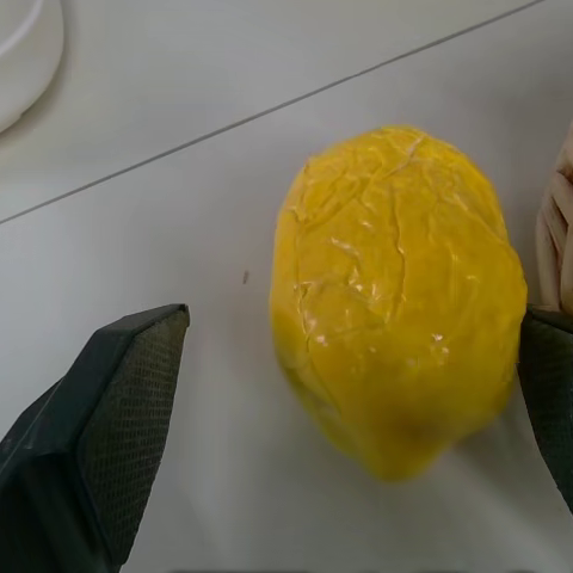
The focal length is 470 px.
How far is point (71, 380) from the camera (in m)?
0.07
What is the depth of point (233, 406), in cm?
9.9
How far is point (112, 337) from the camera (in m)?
0.08
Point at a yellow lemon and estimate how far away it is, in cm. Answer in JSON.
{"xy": [399, 300], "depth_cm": 7.5}
